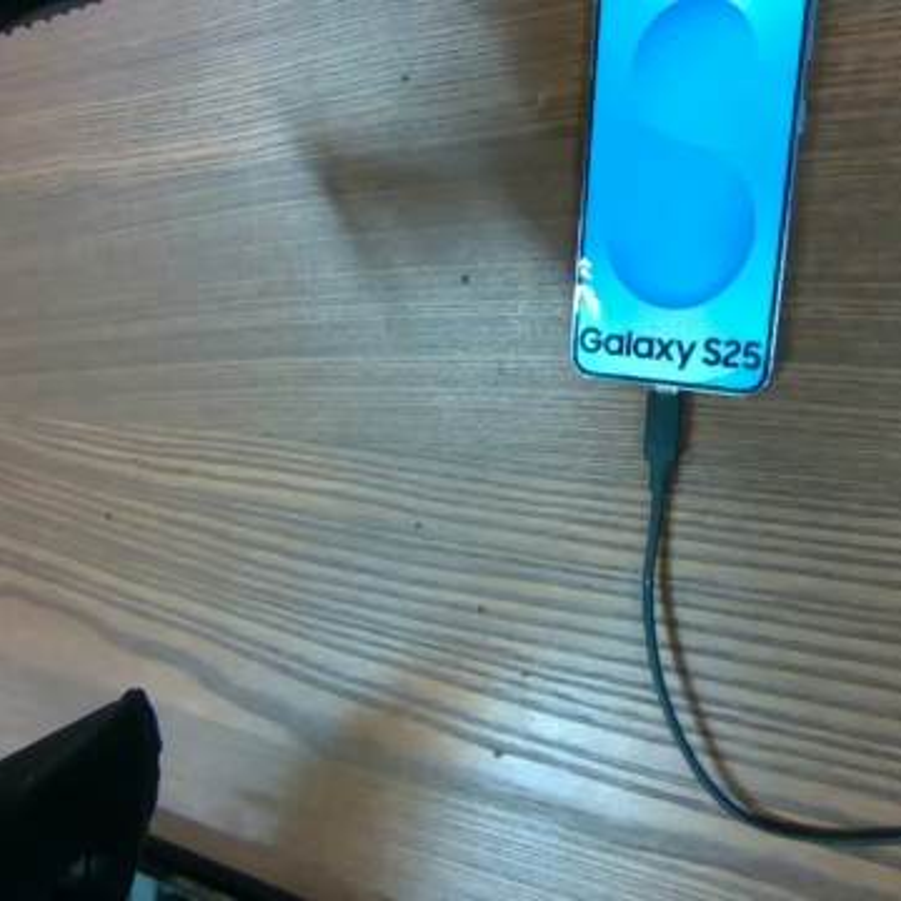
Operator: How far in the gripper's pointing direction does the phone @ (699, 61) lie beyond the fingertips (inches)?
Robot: 8.1
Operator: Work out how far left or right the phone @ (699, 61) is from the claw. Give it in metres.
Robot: right 0.045
